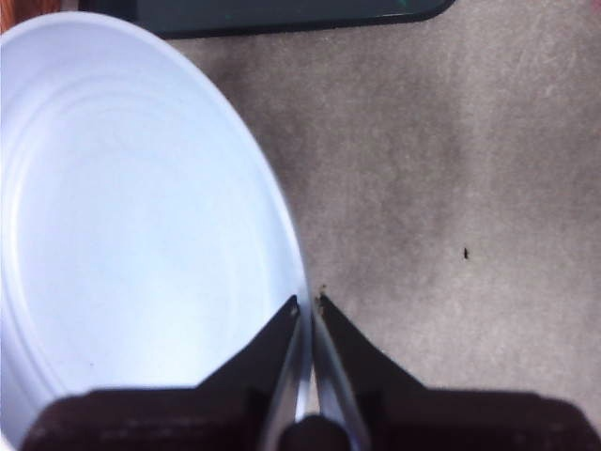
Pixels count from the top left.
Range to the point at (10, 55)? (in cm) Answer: 15.8 cm
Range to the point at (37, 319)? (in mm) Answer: 202 mm
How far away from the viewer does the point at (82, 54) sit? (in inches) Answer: 6.1 in
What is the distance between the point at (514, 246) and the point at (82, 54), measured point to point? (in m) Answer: 0.208 m
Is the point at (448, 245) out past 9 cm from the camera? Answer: Yes
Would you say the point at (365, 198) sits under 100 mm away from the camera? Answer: No
